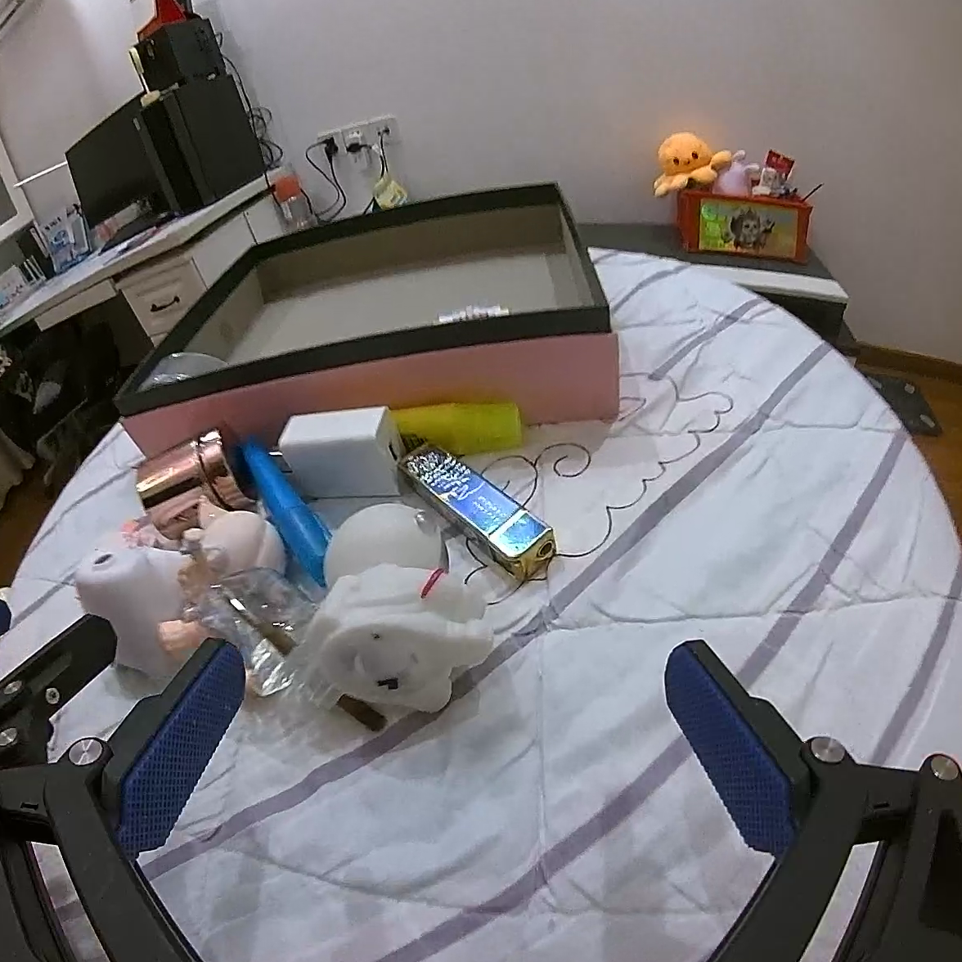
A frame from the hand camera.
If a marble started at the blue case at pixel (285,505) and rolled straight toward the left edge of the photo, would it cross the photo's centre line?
No.

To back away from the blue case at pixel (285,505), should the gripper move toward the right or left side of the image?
Right.

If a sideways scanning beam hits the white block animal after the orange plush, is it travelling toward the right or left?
Left.

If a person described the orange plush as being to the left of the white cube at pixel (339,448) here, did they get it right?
No.

